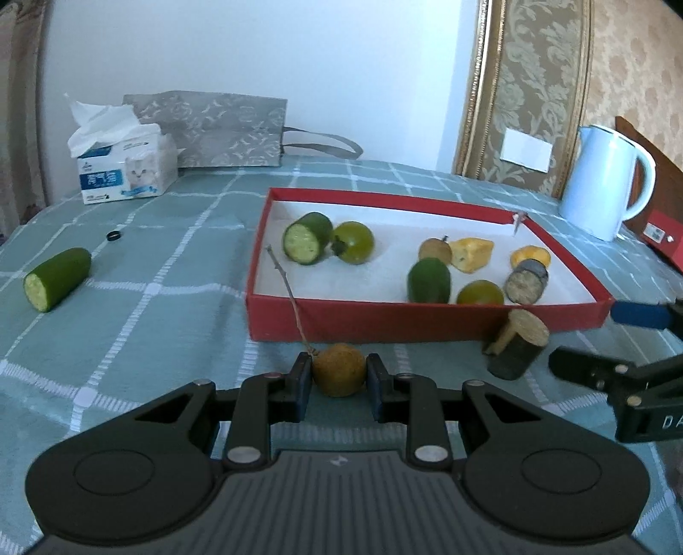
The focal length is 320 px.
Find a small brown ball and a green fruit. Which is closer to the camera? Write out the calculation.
Small brown ball: pixel (340, 365), depth ~ 14.2 cm
Green fruit: pixel (430, 276), depth ~ 21.2 cm
Comparison: 14.2 < 21.2
Closer to the camera: small brown ball
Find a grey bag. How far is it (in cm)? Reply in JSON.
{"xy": [214, 128], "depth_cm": 44.2}
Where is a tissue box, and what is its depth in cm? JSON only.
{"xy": [141, 166], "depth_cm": 33.1}
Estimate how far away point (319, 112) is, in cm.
71.1
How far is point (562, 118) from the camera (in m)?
0.647
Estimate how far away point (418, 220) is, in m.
0.350
